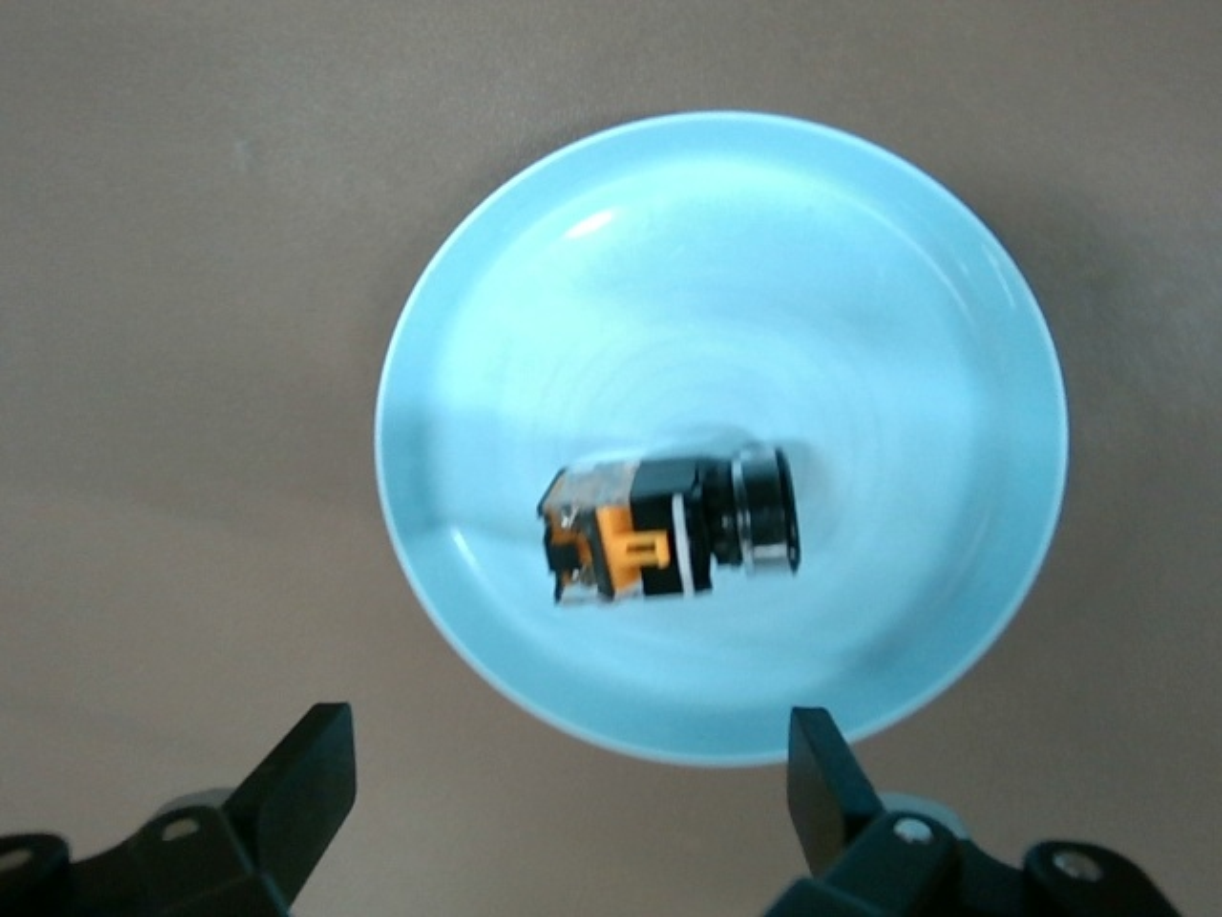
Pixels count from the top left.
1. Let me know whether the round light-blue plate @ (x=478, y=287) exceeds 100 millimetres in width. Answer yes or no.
Yes.
